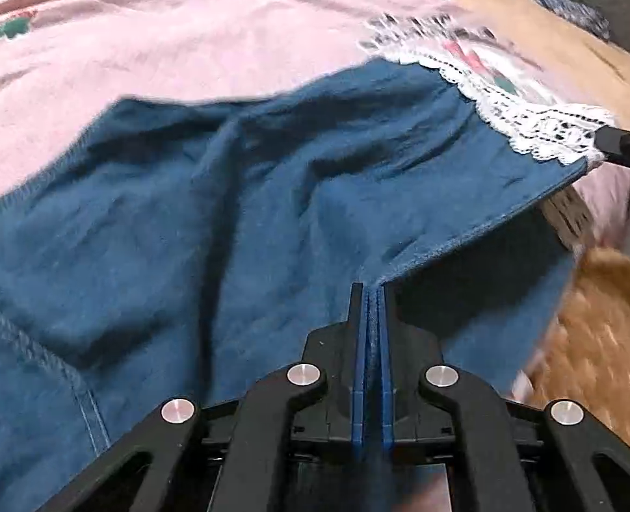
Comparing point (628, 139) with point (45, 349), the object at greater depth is point (628, 139).
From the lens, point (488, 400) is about 69 mm away.
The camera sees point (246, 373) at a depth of 133 mm.
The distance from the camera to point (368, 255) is 161 mm.
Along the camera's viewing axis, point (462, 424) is 64 mm out.
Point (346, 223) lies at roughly 172 mm from the camera.
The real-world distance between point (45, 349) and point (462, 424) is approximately 127 mm.
